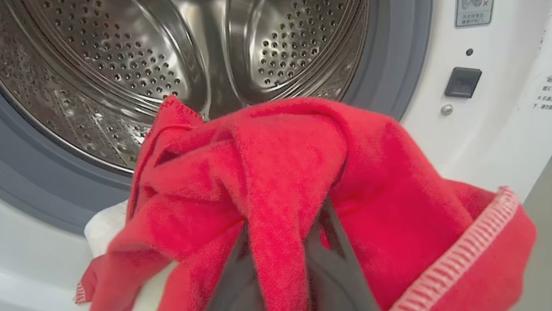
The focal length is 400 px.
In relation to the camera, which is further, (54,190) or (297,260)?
(54,190)

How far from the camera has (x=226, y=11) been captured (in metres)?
0.598

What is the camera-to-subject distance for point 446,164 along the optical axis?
12.80 inches

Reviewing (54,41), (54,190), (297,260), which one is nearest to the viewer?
(297,260)

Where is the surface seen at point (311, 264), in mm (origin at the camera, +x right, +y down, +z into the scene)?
(8, 23, 83)

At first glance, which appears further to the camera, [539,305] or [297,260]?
[539,305]

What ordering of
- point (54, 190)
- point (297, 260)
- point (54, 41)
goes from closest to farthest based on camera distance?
point (297, 260) → point (54, 190) → point (54, 41)

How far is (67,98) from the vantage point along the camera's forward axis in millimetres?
596

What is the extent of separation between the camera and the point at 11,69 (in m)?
0.517

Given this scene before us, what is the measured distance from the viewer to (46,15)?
0.588 metres

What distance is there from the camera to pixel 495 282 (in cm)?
9.6

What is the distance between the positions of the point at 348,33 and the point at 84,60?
1.372ft

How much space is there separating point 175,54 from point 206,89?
75 millimetres

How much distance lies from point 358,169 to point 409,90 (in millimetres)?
196

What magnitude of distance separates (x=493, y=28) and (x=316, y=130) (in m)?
0.225

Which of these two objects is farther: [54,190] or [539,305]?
[539,305]

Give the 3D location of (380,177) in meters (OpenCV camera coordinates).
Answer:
(0.030, 0.007, 0.111)

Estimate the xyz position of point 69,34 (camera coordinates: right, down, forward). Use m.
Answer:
(-0.309, -0.182, 0.608)

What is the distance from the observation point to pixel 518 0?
0.253m

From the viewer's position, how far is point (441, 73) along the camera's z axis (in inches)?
11.05

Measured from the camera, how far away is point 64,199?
0.308 m

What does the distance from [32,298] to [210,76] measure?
41.9cm

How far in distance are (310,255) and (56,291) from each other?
345 millimetres
